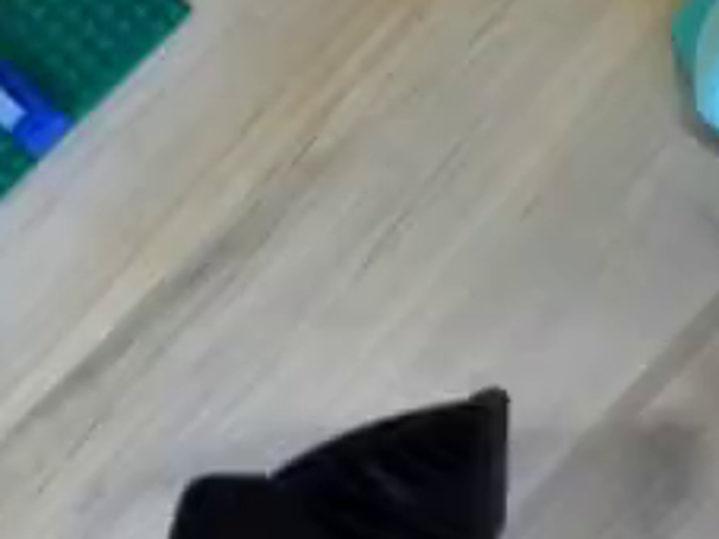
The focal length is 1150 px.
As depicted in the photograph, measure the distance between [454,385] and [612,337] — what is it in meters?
0.055

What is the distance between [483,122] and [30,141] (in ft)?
0.486

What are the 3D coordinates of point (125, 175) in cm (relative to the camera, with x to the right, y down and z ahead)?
(-7.7, -3.1, 40.5)

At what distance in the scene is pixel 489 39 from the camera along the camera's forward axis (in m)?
0.403

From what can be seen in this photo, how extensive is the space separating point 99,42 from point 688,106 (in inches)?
7.92

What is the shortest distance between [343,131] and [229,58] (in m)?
0.047

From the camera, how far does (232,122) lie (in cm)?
40.5

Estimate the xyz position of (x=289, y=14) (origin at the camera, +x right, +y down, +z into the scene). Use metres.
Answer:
(-0.023, -0.087, 0.413)

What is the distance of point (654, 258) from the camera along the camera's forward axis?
37.9 centimetres

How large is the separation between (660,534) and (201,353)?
0.161 m

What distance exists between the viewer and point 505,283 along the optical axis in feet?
1.255

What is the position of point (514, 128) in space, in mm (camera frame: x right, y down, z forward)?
(53, -48, 395)

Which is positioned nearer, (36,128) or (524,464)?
(524,464)

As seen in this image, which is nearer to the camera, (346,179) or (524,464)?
(524,464)

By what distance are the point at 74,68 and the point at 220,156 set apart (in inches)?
2.25

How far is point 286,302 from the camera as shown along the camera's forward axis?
389 millimetres

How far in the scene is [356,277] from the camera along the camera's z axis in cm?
38.8

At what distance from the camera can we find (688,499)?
0.360 metres

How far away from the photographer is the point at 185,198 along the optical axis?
1.315ft

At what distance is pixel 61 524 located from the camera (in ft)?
1.245
